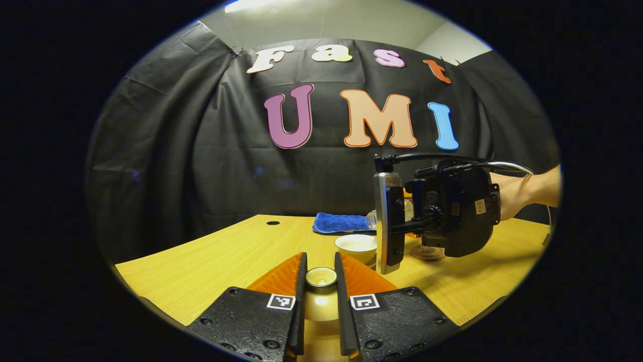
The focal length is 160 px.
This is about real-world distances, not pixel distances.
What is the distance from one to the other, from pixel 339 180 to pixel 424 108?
629 millimetres

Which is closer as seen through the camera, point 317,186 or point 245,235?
point 245,235

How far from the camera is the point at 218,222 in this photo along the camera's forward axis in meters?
0.605

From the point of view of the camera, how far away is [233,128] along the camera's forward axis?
0.641m

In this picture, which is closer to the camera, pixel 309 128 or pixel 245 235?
pixel 245 235

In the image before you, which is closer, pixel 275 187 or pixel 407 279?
pixel 407 279

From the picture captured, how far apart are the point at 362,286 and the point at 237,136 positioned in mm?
785

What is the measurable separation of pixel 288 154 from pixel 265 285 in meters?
0.625

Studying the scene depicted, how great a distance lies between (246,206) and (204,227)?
0.244m

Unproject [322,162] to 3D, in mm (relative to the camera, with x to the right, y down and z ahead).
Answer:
(8, -107, 647)

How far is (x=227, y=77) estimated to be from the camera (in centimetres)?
59.6

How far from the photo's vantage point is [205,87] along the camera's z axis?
505 mm

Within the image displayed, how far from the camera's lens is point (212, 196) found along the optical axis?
0.593 meters

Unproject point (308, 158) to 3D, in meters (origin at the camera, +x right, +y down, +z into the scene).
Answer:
(-0.052, -0.125, 0.650)

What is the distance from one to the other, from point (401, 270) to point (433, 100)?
94.2cm

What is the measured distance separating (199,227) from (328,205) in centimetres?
60.7

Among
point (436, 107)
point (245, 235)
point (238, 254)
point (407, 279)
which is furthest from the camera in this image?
point (436, 107)

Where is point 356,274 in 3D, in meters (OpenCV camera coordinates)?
(0.026, 0.073, 0.098)

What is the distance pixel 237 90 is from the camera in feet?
2.062

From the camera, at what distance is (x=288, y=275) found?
0.314 ft

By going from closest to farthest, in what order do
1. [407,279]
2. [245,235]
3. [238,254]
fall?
[407,279]
[238,254]
[245,235]

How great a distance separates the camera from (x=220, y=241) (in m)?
0.349

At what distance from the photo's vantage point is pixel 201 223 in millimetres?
561
